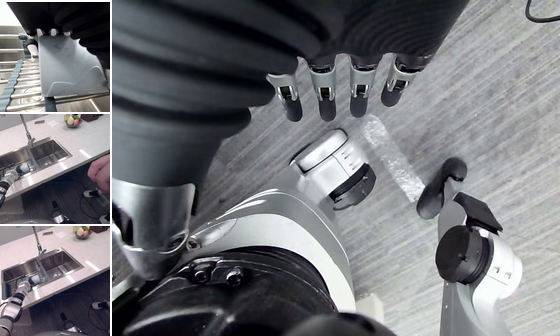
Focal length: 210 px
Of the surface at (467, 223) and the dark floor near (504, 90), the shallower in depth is the surface at (467, 223).
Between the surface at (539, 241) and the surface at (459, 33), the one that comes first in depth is the surface at (459, 33).
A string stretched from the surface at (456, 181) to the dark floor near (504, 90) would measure 0.256 meters.
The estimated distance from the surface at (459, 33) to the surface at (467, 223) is 0.451 meters.
